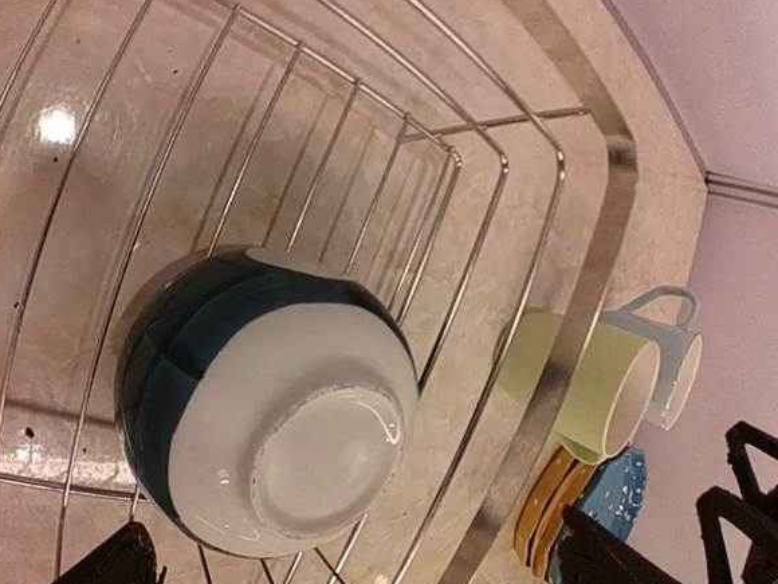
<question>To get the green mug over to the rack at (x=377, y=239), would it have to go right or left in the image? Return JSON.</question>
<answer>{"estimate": "left"}</answer>
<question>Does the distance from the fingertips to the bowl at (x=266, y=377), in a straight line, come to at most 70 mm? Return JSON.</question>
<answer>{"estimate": true}</answer>
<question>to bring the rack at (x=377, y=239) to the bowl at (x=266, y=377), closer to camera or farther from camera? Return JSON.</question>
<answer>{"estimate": "closer"}</answer>
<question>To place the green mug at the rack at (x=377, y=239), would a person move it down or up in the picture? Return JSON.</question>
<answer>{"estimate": "up"}</answer>
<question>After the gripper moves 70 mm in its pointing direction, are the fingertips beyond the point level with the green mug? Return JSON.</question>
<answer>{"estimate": false}</answer>
